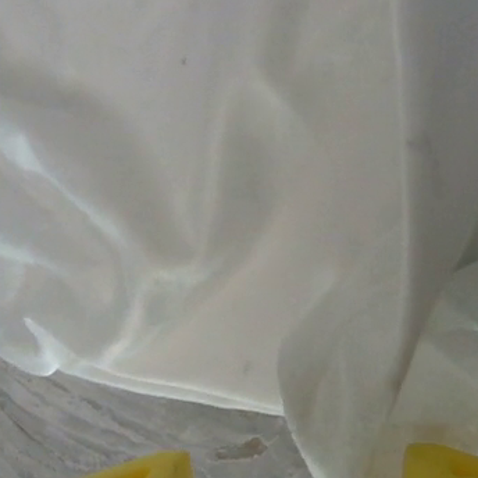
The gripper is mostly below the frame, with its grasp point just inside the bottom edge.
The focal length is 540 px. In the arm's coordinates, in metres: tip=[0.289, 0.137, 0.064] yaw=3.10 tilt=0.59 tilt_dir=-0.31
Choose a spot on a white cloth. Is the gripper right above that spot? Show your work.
White cloth: pixel (323, 179)
Spot straight below the gripper: (325, 445)
Offset right in the image ~ -0.023 m
Offset up in the image ~ 0.043 m
Image right, in the arm's axes = (cos(yaw), sin(yaw)) = (cos(3.10), sin(3.10)) = (-0.999, 0.042)
Image up, in the arm's axes = (-sin(yaw), cos(yaw)) = (-0.042, -0.999)
Move = offset right * image right + offset up * image up = -0.023 * (-0.999, 0.042) + 0.043 * (-0.042, -0.999) = (0.021, -0.044) m
Target = tip + move = (0.289, 0.137) + (0.021, -0.044) = (0.310, 0.093) m
Distance to move = sqrt(0.021**2 + (-0.044)**2) = 0.049 m
Lined up (within 0.02 m)? 0.049 >= 0.02, so no
